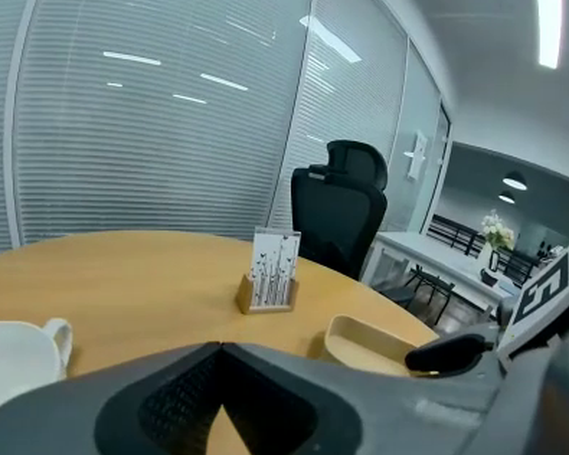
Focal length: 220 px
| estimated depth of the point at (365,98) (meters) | 1.266 |
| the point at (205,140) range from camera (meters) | 0.736 |
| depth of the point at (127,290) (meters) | 0.274 |
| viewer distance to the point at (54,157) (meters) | 0.407 |
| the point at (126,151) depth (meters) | 0.562 |
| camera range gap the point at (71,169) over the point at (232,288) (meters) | 0.061 |
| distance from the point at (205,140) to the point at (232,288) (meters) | 0.590 |
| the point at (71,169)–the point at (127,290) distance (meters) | 0.535 |
